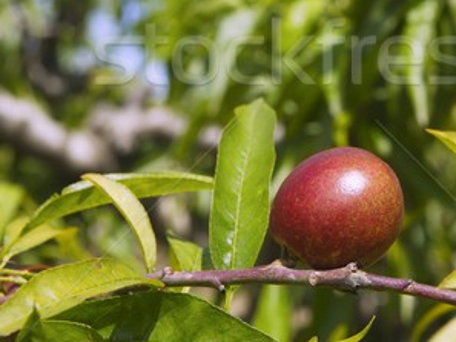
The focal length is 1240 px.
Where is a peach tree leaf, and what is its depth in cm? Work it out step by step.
Location: (243, 187)
Edges: (231, 267), (257, 100)
Apparent size = sqrt((257 - 231)^2 + (267 - 100)^2) = 169 px
True size ≈ 6.4 cm
Depth = focal length * true size / apparent size = 1240 * 6.4 / 169 = 47.0 cm
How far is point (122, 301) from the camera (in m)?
0.418
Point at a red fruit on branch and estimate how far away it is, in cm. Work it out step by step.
Location: (338, 209)
Edges: (270, 232), (399, 187)
Apparent size = sqrt((399 - 270)^2 + (232 - 187)^2) = 137 px
True size ≈ 4.9 cm
Depth = focal length * true size / apparent size = 1240 * 4.9 / 137 = 44.4 cm
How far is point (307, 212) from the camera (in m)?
0.442
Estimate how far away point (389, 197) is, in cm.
44.9
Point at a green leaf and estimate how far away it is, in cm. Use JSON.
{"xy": [185, 335], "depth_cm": 40.6}
